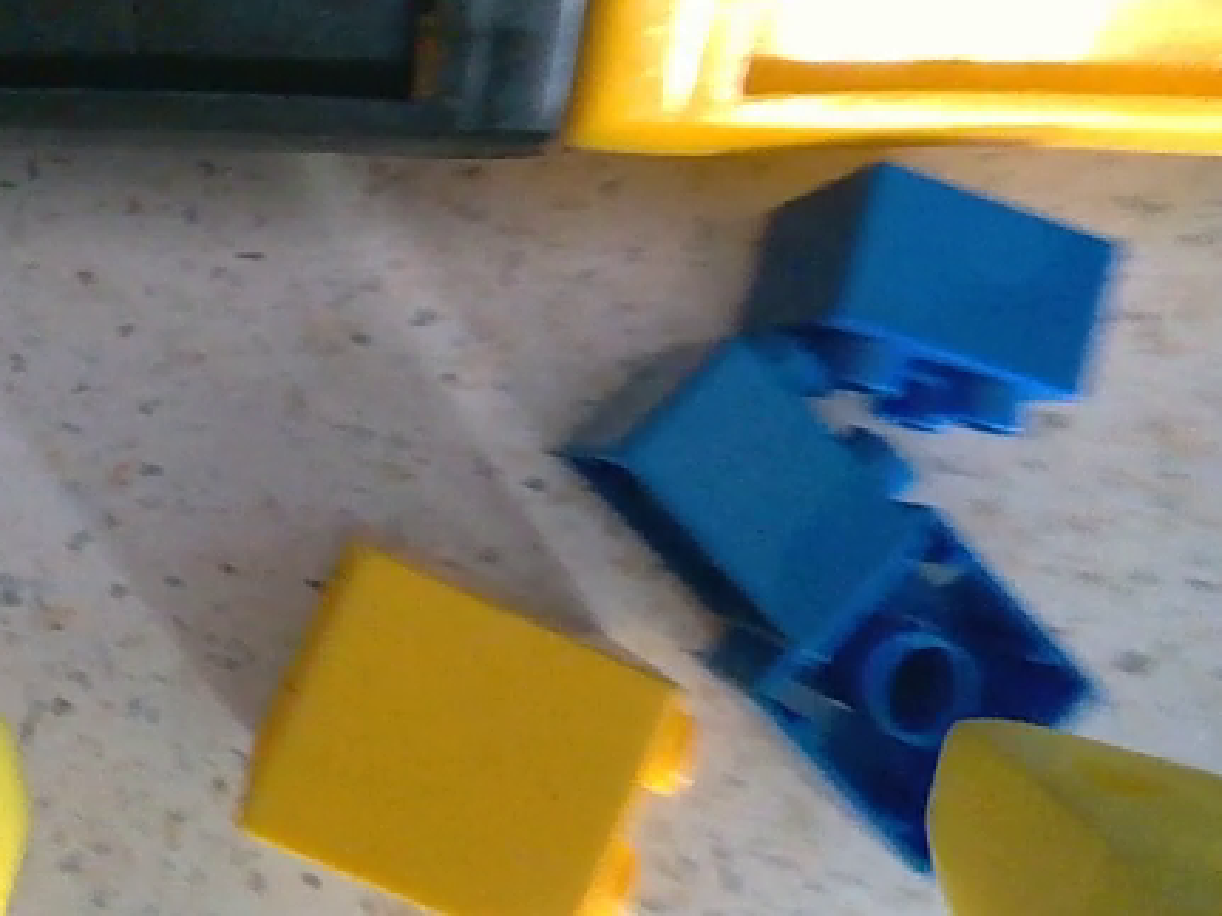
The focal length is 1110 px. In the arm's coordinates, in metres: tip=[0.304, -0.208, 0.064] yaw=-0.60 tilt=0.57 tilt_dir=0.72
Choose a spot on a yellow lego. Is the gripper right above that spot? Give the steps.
Yellow lego: pixel (455, 741)
Going straight down, the gripper lands at: (439, 709)
Error right in the picture ≈ 0.002 m
Error up in the picture ≈ -0.003 m
Picture right, in the arm's axes = (cos(yaw), sin(yaw)) = (cos(-0.60), sin(-0.60)) = (0.825, -0.565)
Picture up, in the arm's axes = (-sin(yaw), cos(yaw)) = (0.565, 0.825)
Move = error right × picture right + error up × picture up = 0.002 × (0.825, -0.565) + (-0.003) × (0.565, 0.825) = (0.000, -0.004) m
Target = tip + move = (0.304, -0.208) + (0.000, -0.004) = (0.304, -0.212) m
Distance to move = √(0.000² + (-0.004)²) = 0.004 m
Lined up (within 0.02 m)? 0.004 < 0.02, so yes
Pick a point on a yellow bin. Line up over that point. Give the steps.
Yellow bin: pixel (971, 9)
Going straight down, the gripper lands at: (439, 709)
Error right in the picture ≈ 0.054 m
Error up in the picture ≈ 0.073 m
Picture right, in the arm's axes = (cos(yaw), sin(yaw)) = (cos(-0.60), sin(-0.60)) = (0.825, -0.565)
Picture up, in the arm's axes = (-sin(yaw), cos(yaw)) = (0.565, 0.825)
Move = error right × picture right + error up × picture up = 0.054 × (0.825, -0.565) + 0.073 × (0.565, 0.825) = (0.086, 0.030) m
Target = tip + move = (0.304, -0.208) + (0.086, 0.030) = (0.390, -0.178) m
Distance to move = √(0.086² + 0.030²) = 0.091 m
Lined up to begin with (within 0.02 m)? 0.091 ≥ 0.02, so no
